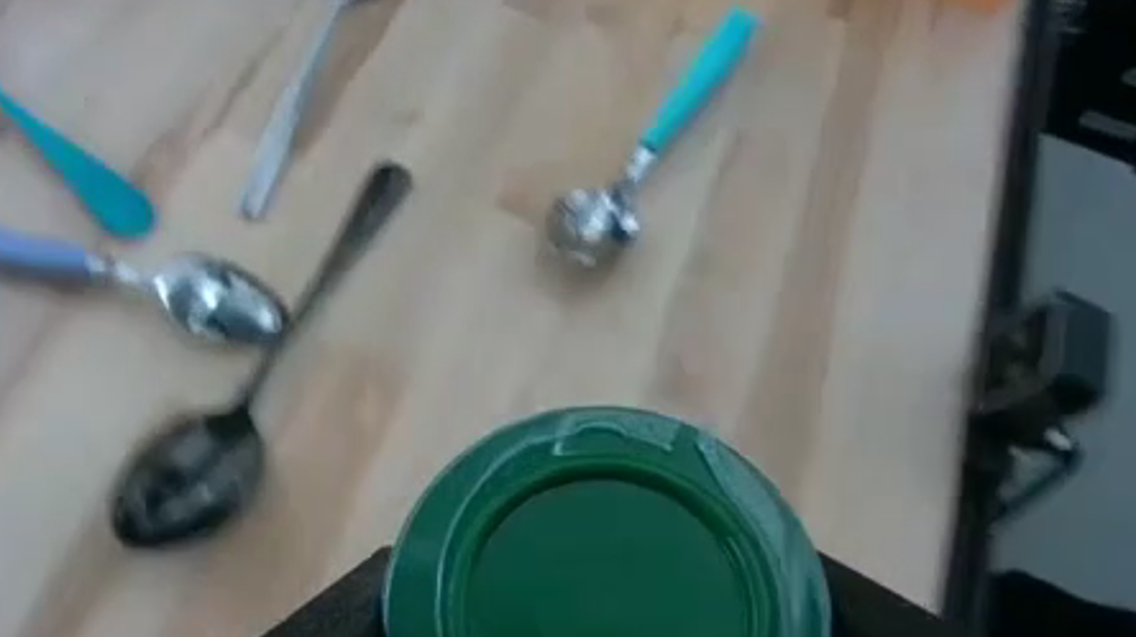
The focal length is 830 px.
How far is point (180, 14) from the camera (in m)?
0.398
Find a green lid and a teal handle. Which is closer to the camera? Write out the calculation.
Green lid: at (610, 594), depth ≈ 7.9 cm
Teal handle: at (116, 203), depth ≈ 34.9 cm
Comparison: 7.9 < 34.9
Closer to the camera: green lid
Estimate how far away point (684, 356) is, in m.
0.359
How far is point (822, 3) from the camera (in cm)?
45.4
